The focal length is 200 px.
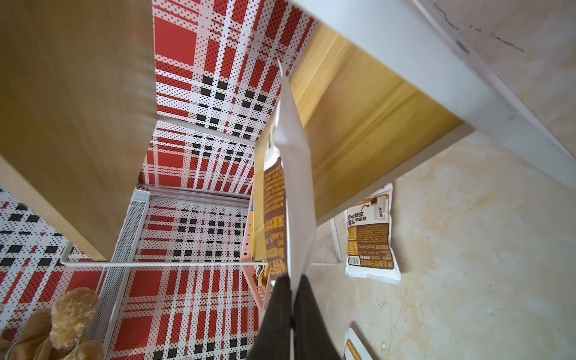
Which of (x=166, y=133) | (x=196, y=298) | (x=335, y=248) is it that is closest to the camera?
(x=335, y=248)

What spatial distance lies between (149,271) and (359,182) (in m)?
0.76

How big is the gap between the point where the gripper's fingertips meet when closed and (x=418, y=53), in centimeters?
9.9

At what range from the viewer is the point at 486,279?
191 mm

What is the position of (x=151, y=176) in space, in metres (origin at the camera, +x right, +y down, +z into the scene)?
(-0.485, -0.003, 0.706)

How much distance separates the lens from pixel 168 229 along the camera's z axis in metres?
0.73

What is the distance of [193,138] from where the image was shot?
1.986 ft

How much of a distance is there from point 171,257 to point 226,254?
7.22 inches

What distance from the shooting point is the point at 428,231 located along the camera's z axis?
24.3 cm

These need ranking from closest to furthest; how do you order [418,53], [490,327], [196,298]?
[418,53]
[490,327]
[196,298]

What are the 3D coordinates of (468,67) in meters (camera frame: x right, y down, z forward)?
(0.056, -0.032, 0.063)

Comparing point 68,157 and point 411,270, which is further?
point 411,270

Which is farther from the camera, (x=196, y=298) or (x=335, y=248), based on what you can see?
(x=196, y=298)

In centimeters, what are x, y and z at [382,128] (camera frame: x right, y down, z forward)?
(5.8, -2.8, 12.6)

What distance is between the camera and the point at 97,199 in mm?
163

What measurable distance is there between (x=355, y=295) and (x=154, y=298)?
614mm

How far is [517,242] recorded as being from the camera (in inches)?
6.97

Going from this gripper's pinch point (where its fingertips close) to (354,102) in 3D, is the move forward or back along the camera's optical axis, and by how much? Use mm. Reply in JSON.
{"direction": "forward", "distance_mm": 58}

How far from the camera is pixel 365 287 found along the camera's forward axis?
30.9cm

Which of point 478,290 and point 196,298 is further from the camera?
point 196,298

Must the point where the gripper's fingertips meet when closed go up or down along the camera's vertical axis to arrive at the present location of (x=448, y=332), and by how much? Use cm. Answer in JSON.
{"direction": "down", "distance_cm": 10.0}

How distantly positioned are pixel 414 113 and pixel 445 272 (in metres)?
0.20

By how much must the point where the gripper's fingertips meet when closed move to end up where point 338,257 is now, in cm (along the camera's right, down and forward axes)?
(8.9, 8.9, 27.8)

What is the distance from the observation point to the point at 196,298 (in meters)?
0.66

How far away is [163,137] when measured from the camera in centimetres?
58.4

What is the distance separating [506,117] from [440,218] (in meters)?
0.19

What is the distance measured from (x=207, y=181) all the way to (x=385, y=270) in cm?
69.1
